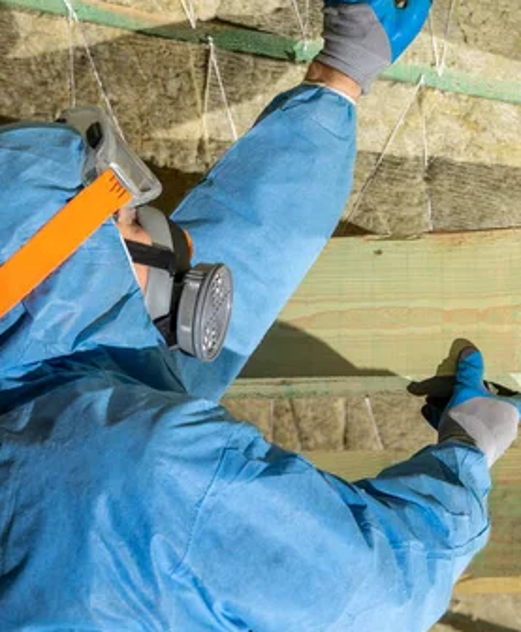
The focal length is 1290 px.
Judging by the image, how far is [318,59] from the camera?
78.7 inches

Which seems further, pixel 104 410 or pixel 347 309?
pixel 347 309

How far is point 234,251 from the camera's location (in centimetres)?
191

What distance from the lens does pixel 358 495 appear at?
152 cm

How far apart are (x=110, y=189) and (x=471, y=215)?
1316mm

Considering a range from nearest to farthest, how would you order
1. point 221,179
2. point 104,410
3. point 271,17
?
point 104,410
point 221,179
point 271,17

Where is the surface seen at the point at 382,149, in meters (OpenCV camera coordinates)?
(0.24, -0.33, 2.56)

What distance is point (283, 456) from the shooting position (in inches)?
58.6

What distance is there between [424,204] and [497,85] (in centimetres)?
43

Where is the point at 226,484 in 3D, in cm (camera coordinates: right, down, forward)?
(-4, 19, 145)

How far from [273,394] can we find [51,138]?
30.9 inches

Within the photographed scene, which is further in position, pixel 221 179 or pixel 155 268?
pixel 221 179

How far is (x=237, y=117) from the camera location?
2.59m

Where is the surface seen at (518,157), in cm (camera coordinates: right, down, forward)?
(49, -31, 249)

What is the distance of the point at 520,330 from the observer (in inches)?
82.2

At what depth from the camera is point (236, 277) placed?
192 centimetres

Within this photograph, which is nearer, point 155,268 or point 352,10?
point 155,268

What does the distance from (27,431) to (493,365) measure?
859mm

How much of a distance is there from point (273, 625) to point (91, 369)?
37cm

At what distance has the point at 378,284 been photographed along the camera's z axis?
2154mm

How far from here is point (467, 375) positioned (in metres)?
2.03

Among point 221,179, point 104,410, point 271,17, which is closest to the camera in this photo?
point 104,410

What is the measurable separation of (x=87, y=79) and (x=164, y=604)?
1.40 metres
